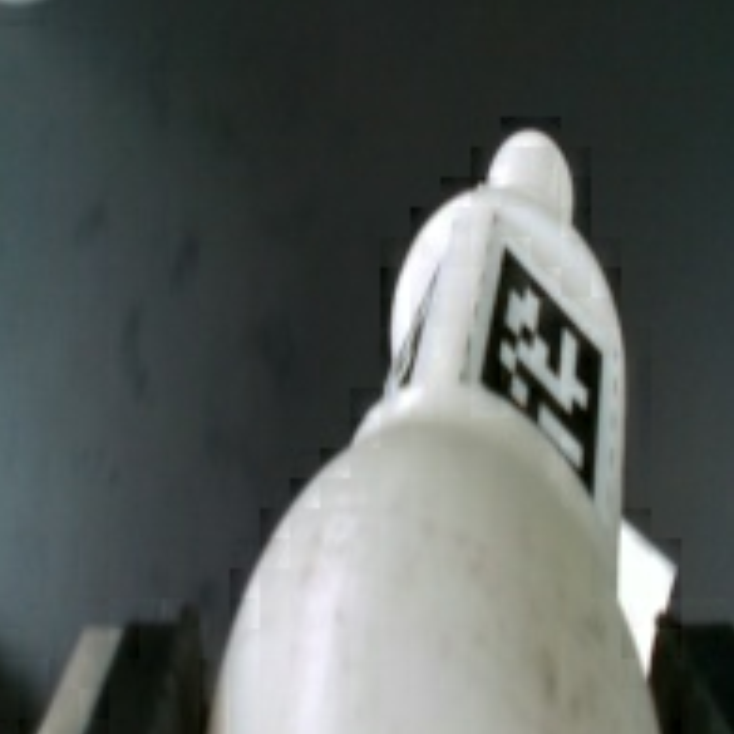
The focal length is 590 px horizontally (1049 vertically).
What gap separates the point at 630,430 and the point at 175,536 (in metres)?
0.176

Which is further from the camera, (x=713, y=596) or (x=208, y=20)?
(x=208, y=20)

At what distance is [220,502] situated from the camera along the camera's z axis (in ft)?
0.762

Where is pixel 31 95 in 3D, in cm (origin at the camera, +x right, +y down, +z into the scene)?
(-13.7, -6.3, 24.8)

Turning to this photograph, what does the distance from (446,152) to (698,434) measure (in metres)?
0.114

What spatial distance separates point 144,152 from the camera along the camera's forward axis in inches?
9.58

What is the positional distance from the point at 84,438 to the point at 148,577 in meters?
0.040

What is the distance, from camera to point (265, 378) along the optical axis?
234mm

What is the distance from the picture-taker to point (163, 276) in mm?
239

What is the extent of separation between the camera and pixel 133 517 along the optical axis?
0.234 m

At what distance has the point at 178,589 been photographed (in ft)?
0.759

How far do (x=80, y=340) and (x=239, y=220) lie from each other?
6.8cm

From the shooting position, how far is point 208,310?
0.778ft

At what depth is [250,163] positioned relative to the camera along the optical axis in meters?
0.240

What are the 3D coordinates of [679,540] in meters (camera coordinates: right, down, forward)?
(0.117, 0.036, 0.220)

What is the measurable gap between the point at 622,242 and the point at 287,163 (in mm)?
133

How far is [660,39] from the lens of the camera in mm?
233

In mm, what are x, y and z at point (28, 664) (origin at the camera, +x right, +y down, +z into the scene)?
(-129, 64, 233)

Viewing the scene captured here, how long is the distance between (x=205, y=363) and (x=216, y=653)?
0.206 ft
